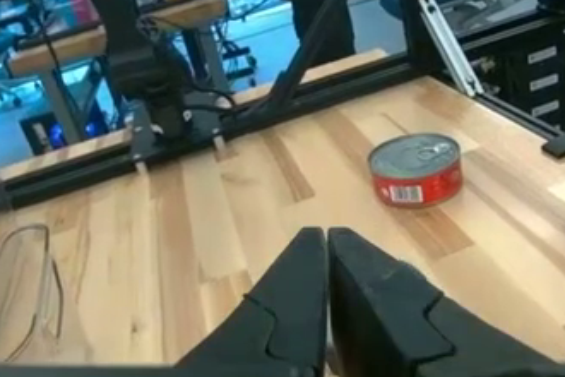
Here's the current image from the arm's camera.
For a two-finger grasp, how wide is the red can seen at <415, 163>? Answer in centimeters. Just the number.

8.1

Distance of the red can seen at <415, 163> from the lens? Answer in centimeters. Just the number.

50.3

